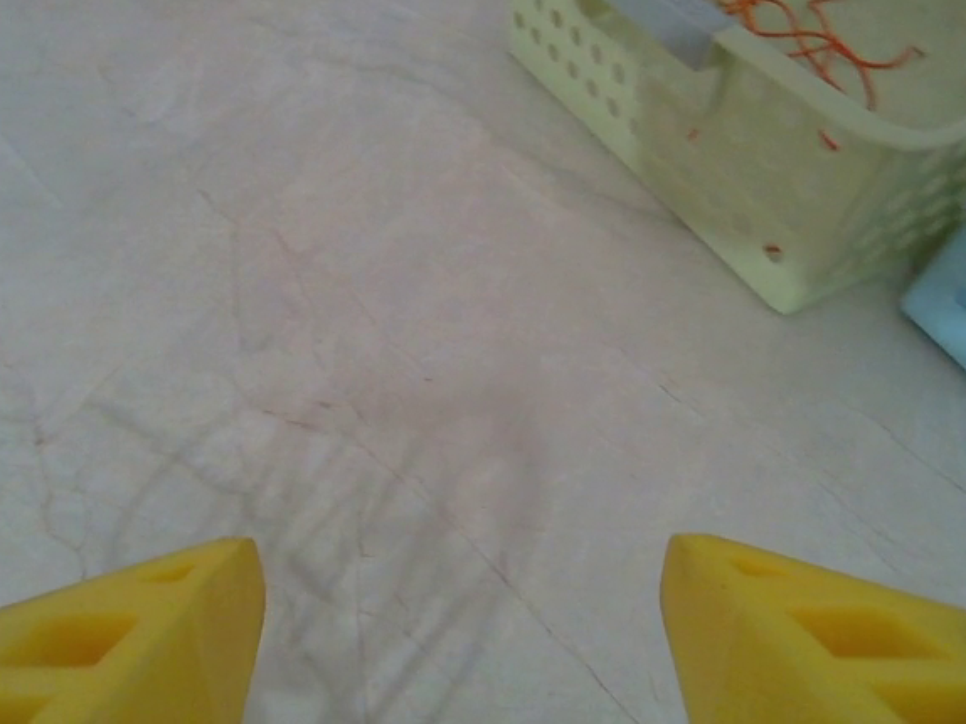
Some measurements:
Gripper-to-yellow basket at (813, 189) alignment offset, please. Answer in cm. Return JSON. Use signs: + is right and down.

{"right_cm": 10.2, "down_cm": -2.3}

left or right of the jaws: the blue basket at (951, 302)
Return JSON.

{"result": "right"}

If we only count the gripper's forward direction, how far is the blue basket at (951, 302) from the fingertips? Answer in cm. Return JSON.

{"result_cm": 12.0}

